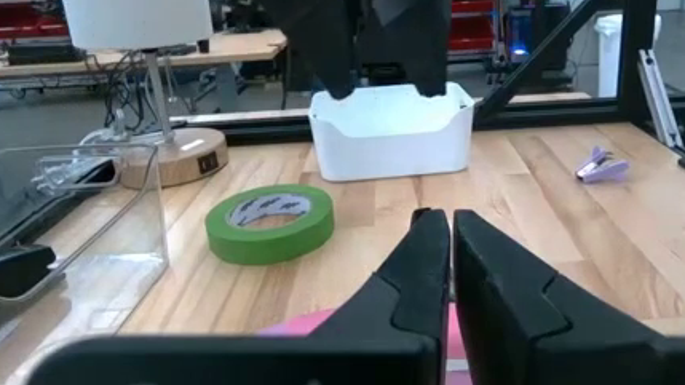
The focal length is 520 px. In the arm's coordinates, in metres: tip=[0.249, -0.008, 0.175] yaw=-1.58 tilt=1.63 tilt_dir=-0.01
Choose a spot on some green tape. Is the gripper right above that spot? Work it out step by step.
Green tape: pixel (253, 246)
Spot straight below the gripper: below the picture
Gap right in the picture ≈ -0.150 m
Gap up in the picture ≈ 0.306 m
Picture right, in the arm's axes = (cos(yaw), sin(yaw)) = (cos(-1.58), sin(-1.58)) = (-0.009, -1.000)
Picture up, in the arm's axes = (-sin(yaw), cos(yaw)) = (1.000, -0.009)
Move = gap right * picture right + gap up * picture up = -0.150 * (-0.009, -1.000) + 0.306 * (1.000, -0.009) = (0.307, 0.147) m
Goal = tip + move = (0.249, -0.008) + (0.307, 0.147) = (0.556, 0.139) m
Length of the move = sqrt(0.307^2 + 0.147^2) = 0.340 m
Lined up (within 0.02 m)? 0.340 >= 0.02, so no
